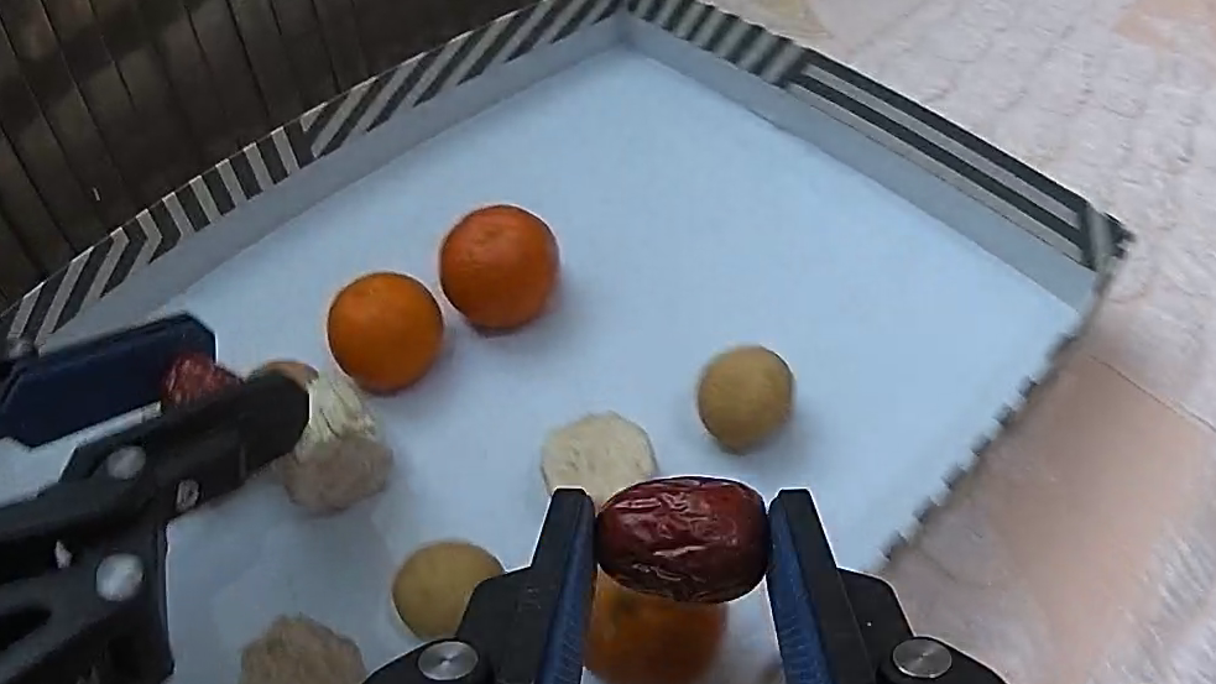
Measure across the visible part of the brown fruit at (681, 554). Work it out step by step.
Real size ≈ 2.0 cm
Opposite edges: (681, 476), (681, 601)
Apparent size = 601 - 476 = 125 px
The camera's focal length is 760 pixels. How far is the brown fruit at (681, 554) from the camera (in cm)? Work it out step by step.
Distance = focal length · real size / apparent size = 760 · 2.0 / 125 = 12.2 cm
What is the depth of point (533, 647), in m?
0.081
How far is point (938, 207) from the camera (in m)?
0.236
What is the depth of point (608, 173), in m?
0.260
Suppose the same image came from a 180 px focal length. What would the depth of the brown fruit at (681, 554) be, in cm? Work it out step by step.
Distance = focal length · real size / apparent size = 180 · 2.0 / 125 = 2.9 cm
